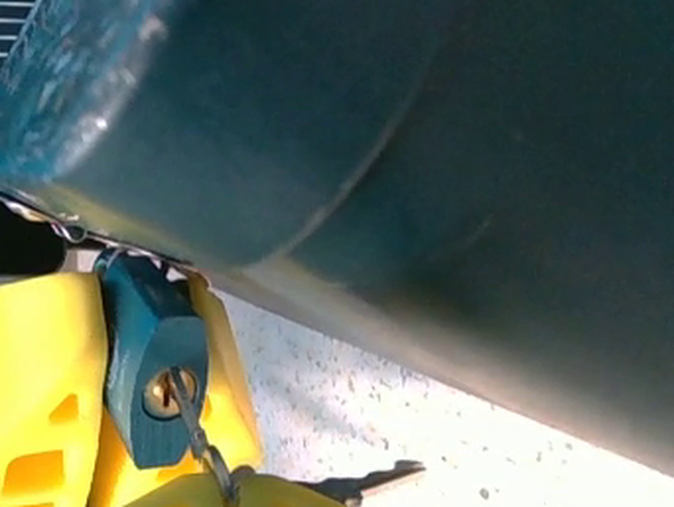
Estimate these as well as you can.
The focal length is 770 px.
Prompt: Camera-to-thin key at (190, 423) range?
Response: roughly 11.3 cm

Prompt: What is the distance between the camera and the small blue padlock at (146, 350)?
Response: roughly 10.7 cm

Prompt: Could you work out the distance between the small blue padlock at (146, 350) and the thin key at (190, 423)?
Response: roughly 1.4 cm

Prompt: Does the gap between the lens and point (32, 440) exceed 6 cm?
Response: yep

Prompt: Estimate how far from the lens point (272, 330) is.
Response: roughly 32.0 cm

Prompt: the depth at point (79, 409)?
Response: roughly 11.4 cm

